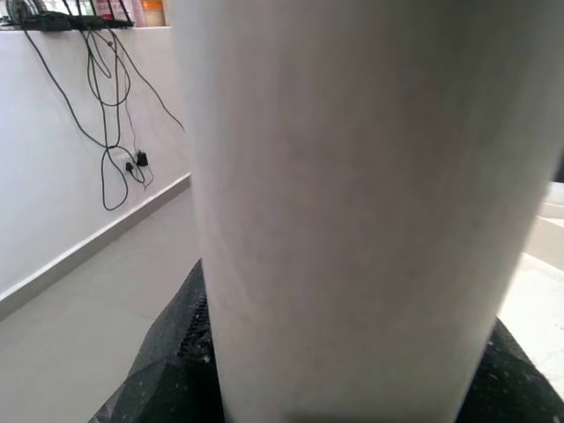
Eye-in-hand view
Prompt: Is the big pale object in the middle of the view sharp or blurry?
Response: Blurry

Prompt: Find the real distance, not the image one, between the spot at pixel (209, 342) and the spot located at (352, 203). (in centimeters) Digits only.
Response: 3.5

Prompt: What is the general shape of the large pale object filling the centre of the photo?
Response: It looks like a rounded column that narrows toward the bottom.

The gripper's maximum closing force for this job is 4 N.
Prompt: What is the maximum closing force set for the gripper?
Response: 4 N

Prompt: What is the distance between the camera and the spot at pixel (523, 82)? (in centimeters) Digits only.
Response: 4.2

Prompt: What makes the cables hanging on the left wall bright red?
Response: The cables hanging on the left wall are black, not red.

